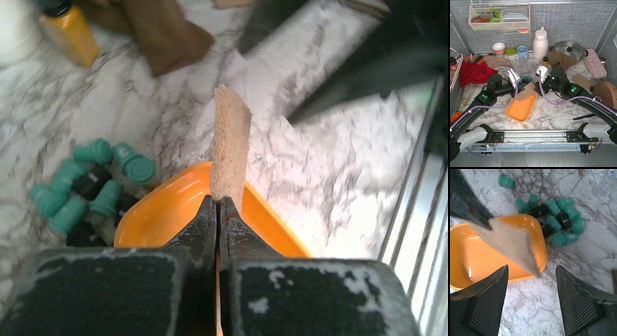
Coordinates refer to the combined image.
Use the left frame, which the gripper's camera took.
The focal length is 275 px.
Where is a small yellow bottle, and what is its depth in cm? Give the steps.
Position in the image: (70, 35)
Endpoints: (54, 40), (84, 17)
Size in pixels = sqrt((84 - 54)^2 + (40 - 17)^2) = 38 px
Real size ≈ 5.7 cm
Distance from the camera = focal length * real size / size in pixels = 275 * 5.7 / 38 = 41.2 cm
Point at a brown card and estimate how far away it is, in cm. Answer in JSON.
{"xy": [230, 146], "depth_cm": 14.0}
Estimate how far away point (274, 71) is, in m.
0.454
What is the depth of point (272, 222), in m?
0.310
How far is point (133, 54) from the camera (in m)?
0.458
